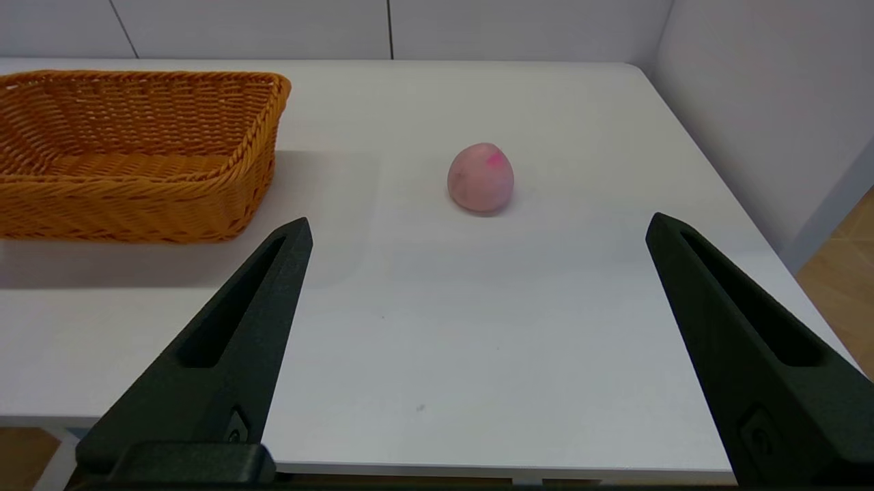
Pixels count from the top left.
Tell me the width of the peach in the real world. Report lengths in cm.
~5.8 cm
How far does the peach lie from the point of view of this shot? Report lengths in cm.
~37.3 cm
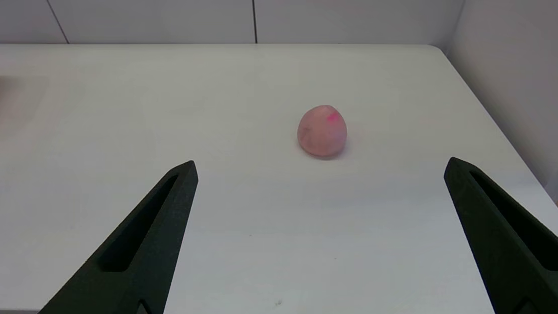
How far does the peach lie from the point of view of this shot? Report lengths in cm.
~37.2 cm
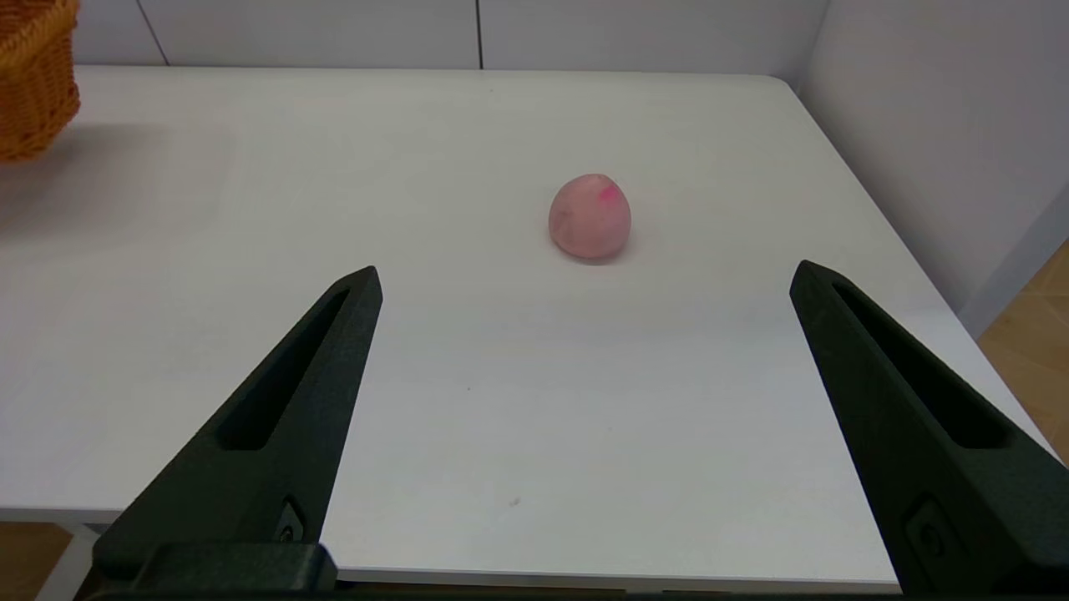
How far does the basket lie from the point of view of this shot? Report lengths in cm.
~42.5 cm
